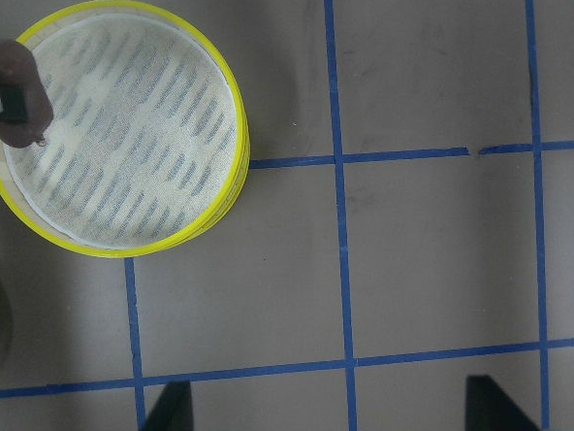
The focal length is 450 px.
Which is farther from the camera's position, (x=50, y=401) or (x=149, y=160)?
(x=50, y=401)

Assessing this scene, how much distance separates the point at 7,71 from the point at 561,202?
0.563m

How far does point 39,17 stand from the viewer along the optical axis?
48.9cm

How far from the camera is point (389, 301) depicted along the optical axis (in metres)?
0.522

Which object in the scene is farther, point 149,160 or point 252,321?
point 252,321

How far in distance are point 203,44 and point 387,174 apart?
250 millimetres

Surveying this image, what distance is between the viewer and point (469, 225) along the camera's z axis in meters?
0.522

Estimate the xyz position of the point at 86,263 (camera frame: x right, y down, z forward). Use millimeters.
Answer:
(-223, 54, 503)

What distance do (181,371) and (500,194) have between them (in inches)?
16.68

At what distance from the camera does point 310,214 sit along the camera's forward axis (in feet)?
1.682

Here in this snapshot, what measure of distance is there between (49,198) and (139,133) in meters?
0.100

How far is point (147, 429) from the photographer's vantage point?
11.4 cm

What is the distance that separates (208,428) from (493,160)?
0.455 meters

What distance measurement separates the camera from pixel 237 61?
0.501 m

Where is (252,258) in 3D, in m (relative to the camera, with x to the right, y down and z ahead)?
(-0.039, 0.049, 0.512)

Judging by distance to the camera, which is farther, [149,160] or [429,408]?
[429,408]

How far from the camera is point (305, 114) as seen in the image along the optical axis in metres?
0.507

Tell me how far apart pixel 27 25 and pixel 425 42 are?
1.440 feet

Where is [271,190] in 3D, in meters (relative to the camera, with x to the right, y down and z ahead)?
(-0.018, -0.028, 0.509)

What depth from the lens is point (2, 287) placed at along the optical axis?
0.500 metres

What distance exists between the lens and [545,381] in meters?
0.536
